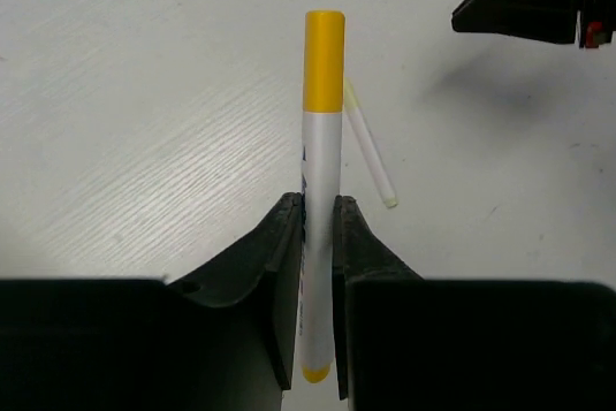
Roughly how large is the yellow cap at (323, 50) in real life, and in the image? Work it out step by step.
Actual span ≈ 3.0 cm
Edges: (322, 112), (325, 11)
Span in pixels = √((325 − 322)² + (112 − 11)²) = 101 px
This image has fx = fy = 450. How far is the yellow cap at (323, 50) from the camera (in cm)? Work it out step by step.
Depth = focal length × actual span ÷ span in pixels = 450 × 3.0 ÷ 101 = 13.4 cm
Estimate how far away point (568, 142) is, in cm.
45.1
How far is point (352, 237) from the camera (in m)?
0.104
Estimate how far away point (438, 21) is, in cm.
45.2
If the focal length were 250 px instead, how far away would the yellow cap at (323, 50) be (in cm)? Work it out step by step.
Depth = focal length × actual span ÷ span in pixels = 250 × 3.0 ÷ 101 = 7.4 cm
